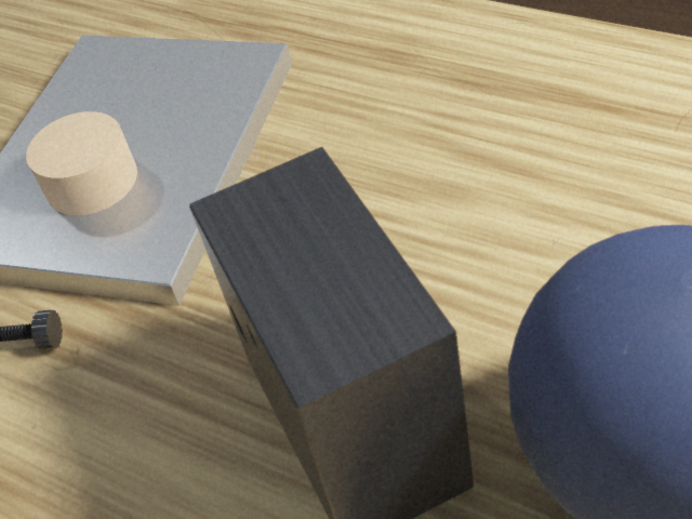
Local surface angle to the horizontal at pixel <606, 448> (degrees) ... 63
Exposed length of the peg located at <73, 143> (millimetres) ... 17
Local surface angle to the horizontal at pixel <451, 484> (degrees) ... 90
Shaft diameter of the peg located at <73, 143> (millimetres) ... 32
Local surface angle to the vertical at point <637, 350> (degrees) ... 66
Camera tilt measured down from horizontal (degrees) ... 48
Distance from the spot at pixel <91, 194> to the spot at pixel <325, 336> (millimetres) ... 145
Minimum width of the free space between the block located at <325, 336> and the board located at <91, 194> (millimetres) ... 34
